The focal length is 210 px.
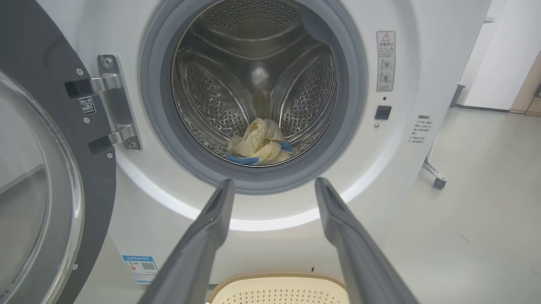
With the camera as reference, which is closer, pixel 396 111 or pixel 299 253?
pixel 396 111

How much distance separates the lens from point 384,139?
12.43 inches

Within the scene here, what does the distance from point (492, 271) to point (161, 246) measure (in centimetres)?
86.8

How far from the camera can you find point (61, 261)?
0.672 ft

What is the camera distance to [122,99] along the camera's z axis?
0.265m

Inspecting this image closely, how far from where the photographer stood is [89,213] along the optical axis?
23.6 centimetres

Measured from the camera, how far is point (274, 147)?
48.2cm

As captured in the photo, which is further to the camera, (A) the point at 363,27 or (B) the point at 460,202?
(B) the point at 460,202

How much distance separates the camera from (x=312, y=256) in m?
0.432

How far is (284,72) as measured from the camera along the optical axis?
0.542 meters

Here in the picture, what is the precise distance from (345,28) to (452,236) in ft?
2.573

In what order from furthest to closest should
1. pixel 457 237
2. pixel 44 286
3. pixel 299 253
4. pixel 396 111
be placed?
pixel 457 237
pixel 299 253
pixel 396 111
pixel 44 286

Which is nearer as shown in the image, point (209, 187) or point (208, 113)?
point (209, 187)

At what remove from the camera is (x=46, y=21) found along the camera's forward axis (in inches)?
6.65

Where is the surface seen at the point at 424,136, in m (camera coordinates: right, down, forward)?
(0.232, -0.017, 0.303)

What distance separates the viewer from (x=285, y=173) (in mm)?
355

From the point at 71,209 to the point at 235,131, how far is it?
369 mm

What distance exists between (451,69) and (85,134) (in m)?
0.447

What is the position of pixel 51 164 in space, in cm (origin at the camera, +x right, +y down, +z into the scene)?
(-20.4, 1.6, 18.6)

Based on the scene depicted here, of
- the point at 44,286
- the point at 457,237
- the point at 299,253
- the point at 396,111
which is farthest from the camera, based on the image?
the point at 457,237

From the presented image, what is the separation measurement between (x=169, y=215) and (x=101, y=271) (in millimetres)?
336

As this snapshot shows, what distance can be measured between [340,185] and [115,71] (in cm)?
36.8

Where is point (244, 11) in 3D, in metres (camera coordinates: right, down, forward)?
(-0.054, -0.297, 0.446)
